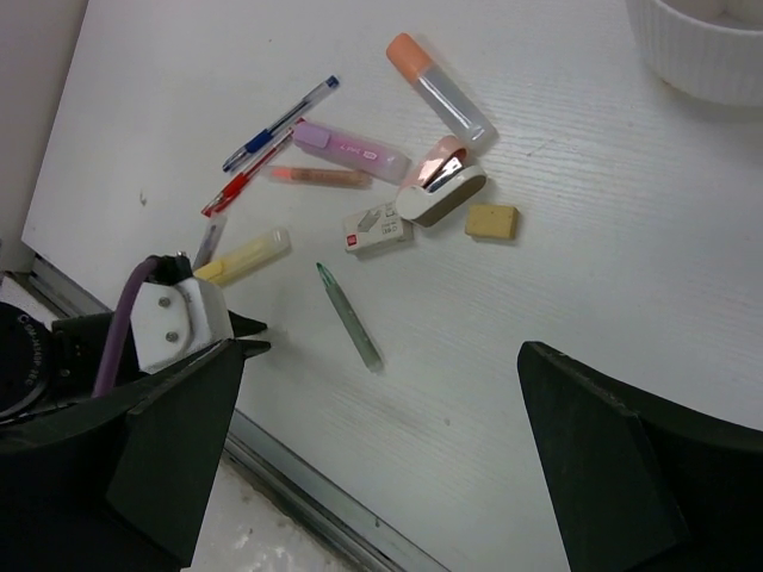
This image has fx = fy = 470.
> Would the red pen located at [240, 181] be in the half of this photo touching the neighbouring image if the neighbour went on the left?
(A) no (B) yes
(B) yes
> If you had to nudge the red pen located at [240, 181] into the gripper's reach, which direction, right or left, in the camera frame would you nudge it?
(A) left (B) right
(B) right
